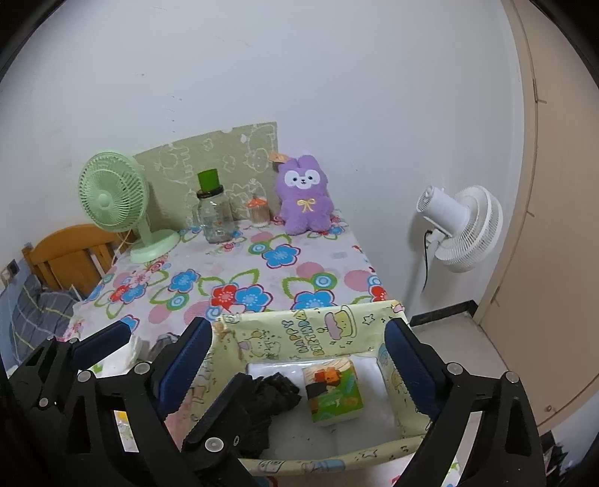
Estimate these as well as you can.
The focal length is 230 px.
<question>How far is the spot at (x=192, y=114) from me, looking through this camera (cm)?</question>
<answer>I'd say 51.6 centimetres.</answer>
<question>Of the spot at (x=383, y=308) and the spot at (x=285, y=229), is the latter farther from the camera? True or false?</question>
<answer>true</answer>
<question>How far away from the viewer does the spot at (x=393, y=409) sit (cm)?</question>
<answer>The camera is 19.6 centimetres from the spot at (x=393, y=409).</answer>
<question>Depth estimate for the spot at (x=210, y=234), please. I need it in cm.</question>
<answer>That's 56.4 centimetres.</answer>
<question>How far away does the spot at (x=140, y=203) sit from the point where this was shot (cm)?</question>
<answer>44.8 centimetres, roughly.</answer>
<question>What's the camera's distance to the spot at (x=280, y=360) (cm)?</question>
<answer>About 26.0 centimetres from the camera.</answer>
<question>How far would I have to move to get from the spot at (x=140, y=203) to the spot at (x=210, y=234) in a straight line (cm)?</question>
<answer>About 20.3 centimetres, straight-line.</answer>
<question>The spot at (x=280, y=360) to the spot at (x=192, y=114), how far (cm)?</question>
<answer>That's roughly 65.0 centimetres.</answer>
